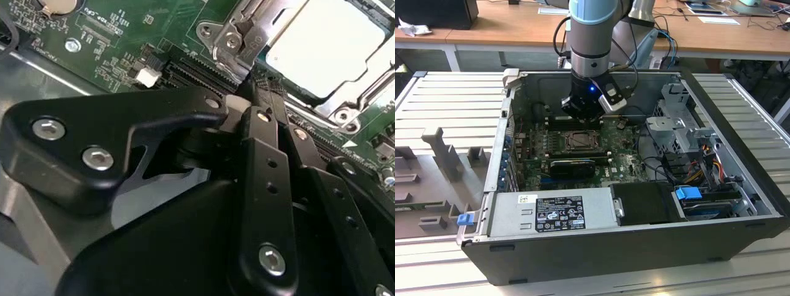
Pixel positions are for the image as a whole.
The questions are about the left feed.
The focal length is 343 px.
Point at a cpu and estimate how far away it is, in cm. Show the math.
Pixel: (324, 45)
Opposite edges: (297, 85), (357, 8)
Apparent size = √((357 - 297)² + (85 - 8)²) = 98 px
Actual size ≈ 4.3 cm
Depth = focal length × actual size / apparent size = 343 × 4.3 / 98 = 15.0 cm
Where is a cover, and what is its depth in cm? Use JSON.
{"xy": [247, 19], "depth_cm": 15.3}
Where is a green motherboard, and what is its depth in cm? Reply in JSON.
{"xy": [135, 19], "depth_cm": 16.3}
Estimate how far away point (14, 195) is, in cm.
7.1
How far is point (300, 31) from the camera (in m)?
0.151
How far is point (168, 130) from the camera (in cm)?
9.6
